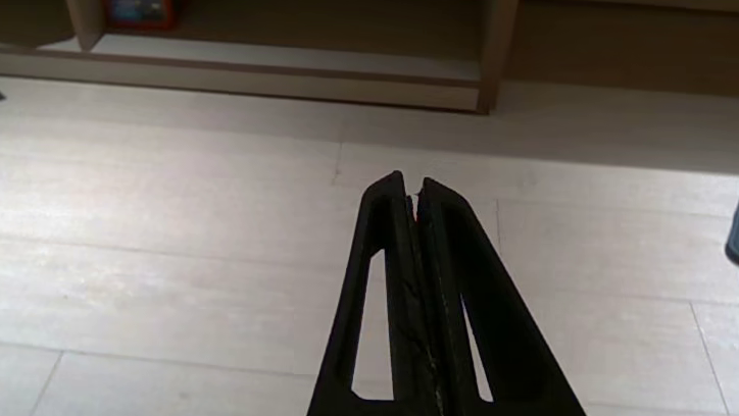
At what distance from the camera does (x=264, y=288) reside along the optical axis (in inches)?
38.84

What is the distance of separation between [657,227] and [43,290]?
0.983 metres

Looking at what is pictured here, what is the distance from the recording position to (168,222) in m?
1.078

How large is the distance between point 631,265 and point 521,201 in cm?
21.0

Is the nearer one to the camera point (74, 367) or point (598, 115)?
point (74, 367)

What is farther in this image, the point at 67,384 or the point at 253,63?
the point at 253,63

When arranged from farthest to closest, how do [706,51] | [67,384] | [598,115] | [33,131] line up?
[706,51], [598,115], [33,131], [67,384]

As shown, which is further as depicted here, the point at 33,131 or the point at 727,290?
the point at 33,131

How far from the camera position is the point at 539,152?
125.2 centimetres

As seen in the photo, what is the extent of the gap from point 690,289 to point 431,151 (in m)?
0.498

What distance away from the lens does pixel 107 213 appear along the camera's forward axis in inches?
42.83

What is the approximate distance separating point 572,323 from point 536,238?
17.4 cm

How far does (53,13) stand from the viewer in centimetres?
140.7

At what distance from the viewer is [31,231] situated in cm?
104.9

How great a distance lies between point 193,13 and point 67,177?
49.0cm

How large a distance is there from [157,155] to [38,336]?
0.408m

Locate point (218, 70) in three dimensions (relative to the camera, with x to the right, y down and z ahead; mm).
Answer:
(-296, -271, 1313)

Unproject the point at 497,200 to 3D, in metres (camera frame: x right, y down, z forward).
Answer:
(0.223, -0.013, 1.151)

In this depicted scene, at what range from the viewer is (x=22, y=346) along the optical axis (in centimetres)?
89.5

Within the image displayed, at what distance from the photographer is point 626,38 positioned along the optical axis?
1573mm

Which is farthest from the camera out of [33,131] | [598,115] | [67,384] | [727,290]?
[598,115]

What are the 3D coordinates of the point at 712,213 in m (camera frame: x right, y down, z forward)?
(0.598, 0.010, 1.151)

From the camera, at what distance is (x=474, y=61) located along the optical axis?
133.6 cm
